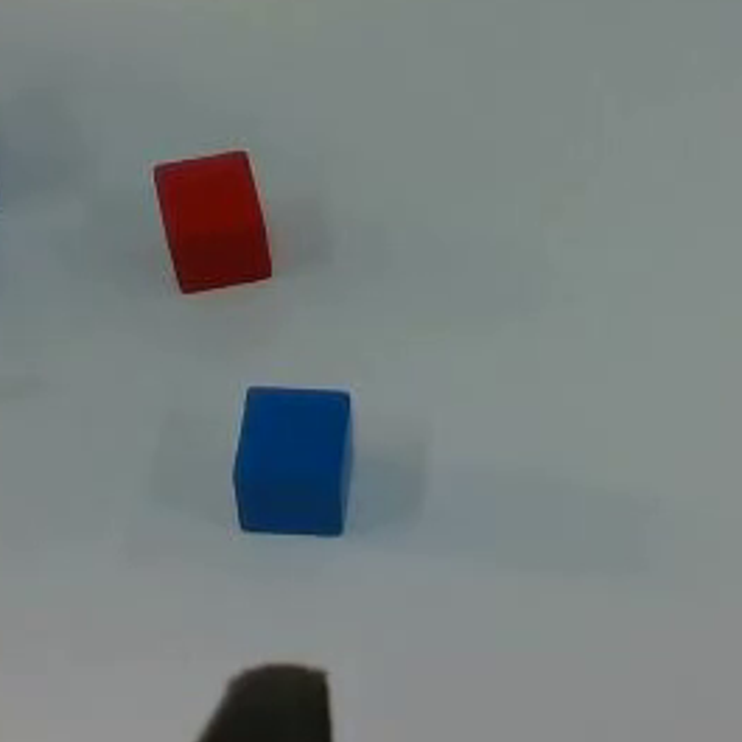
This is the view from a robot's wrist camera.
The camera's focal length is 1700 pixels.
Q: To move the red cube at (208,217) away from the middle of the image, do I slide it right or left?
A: Left.
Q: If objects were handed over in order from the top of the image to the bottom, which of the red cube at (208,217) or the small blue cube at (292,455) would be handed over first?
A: The red cube.
